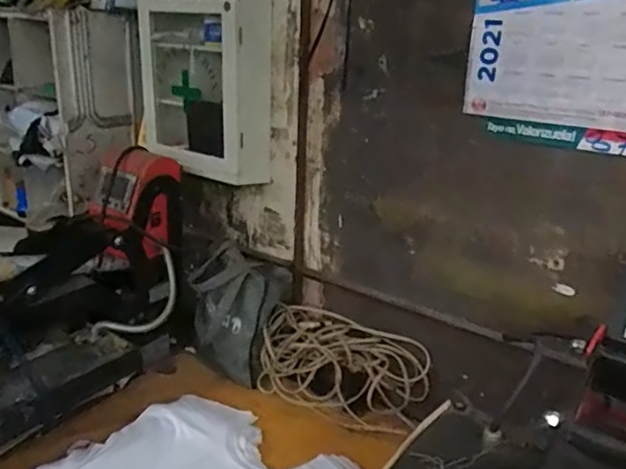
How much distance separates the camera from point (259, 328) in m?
1.21

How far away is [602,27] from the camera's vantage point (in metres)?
0.84

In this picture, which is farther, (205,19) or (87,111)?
(87,111)

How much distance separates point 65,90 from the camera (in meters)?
1.25

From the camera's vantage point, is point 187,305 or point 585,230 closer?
point 585,230

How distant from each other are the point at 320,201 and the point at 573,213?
20.23 inches

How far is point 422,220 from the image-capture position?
3.667ft

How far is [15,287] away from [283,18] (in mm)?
751

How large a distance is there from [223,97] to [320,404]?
67.3cm

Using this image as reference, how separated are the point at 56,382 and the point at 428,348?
711mm

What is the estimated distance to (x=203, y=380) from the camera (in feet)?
4.24

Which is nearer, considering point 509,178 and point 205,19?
point 509,178

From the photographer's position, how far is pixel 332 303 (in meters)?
1.30

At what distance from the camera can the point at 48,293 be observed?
1.13 metres

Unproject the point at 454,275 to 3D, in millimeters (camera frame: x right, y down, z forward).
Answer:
(275, 80, 1098)

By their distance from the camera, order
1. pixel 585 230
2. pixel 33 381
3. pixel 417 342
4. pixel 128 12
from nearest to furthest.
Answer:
1. pixel 585 230
2. pixel 33 381
3. pixel 417 342
4. pixel 128 12

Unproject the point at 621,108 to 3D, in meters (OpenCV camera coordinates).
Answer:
(0.461, -0.189, 0.844)

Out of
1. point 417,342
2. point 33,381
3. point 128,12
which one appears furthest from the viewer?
point 128,12

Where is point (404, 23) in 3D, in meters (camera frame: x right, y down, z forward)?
(0.164, -0.378, 0.999)

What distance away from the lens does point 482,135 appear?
984 mm

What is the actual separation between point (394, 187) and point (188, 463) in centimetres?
63.8

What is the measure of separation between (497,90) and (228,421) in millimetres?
796

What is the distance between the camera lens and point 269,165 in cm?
127.1
